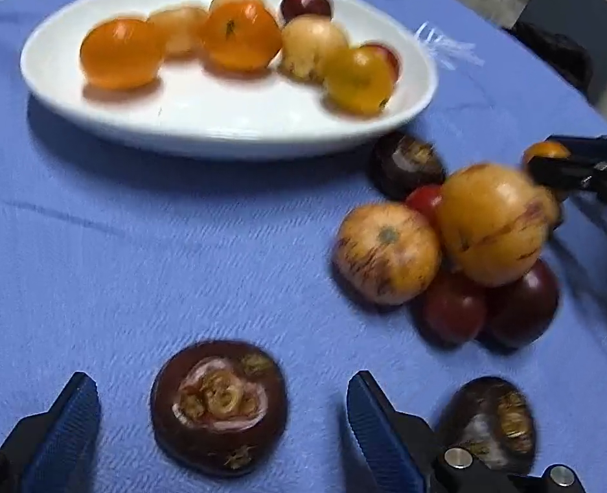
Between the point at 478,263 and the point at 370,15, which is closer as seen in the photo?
the point at 478,263

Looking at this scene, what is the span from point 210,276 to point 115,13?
0.790 feet

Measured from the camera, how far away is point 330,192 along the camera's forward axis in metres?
0.187

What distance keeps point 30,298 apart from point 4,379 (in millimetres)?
35

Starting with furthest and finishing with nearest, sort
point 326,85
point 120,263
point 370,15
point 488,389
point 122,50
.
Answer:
point 370,15 → point 326,85 → point 122,50 → point 120,263 → point 488,389

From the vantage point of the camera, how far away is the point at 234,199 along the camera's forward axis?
17.4cm

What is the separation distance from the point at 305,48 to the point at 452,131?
11.1 cm

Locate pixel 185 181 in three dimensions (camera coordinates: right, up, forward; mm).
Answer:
(-53, 31, 175)

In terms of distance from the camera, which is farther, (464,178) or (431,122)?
(431,122)

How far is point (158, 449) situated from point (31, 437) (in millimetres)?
49

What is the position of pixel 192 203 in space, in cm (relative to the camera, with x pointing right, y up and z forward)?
(-4.8, 1.9, 16.8)

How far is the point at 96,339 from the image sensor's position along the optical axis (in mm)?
124

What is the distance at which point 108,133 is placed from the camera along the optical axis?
0.146 meters

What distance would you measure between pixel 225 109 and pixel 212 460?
0.170 m

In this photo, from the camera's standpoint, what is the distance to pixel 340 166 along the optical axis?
20.0 centimetres

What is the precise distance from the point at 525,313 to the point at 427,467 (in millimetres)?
91

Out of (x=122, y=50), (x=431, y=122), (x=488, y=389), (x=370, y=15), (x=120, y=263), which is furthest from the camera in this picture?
(x=370, y=15)

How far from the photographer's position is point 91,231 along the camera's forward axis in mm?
150

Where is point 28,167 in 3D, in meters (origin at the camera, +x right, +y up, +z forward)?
(-0.137, 0.043, 0.165)

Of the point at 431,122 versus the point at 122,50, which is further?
the point at 431,122

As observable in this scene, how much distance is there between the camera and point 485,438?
10.9 centimetres

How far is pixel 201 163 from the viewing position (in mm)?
183

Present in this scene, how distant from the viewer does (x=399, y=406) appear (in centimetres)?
13.3
